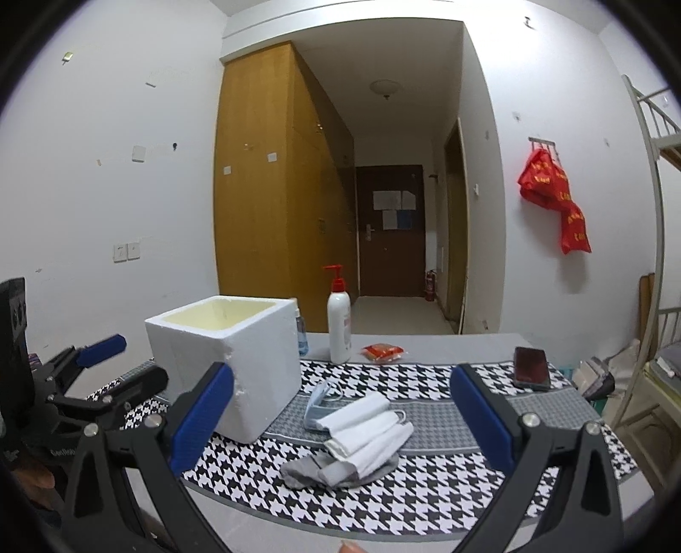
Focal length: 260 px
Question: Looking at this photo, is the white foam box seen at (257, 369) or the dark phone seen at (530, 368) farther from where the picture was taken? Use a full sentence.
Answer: Between the white foam box seen at (257, 369) and the dark phone seen at (530, 368), the one lying at greater depth is the dark phone.

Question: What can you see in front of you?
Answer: I see a white foam box, a white pump bottle with a red top, a small red packet, some folded cloths and a dark phone.

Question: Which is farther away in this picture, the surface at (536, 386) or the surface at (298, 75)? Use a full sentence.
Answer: Checking the surface at (536, 386) against the surface at (298, 75), the farther from the camera turns out to be the surface at (298, 75).

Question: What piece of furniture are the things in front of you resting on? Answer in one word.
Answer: Table

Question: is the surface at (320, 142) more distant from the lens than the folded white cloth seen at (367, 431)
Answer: Yes.

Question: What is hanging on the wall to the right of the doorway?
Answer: Red bags on a hook rack

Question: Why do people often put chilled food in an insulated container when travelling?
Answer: To keep it cold longer

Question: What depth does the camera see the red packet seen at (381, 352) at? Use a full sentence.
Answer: In this image, the depth of the red packet seen at (381, 352) is roughly 20.7 inches.

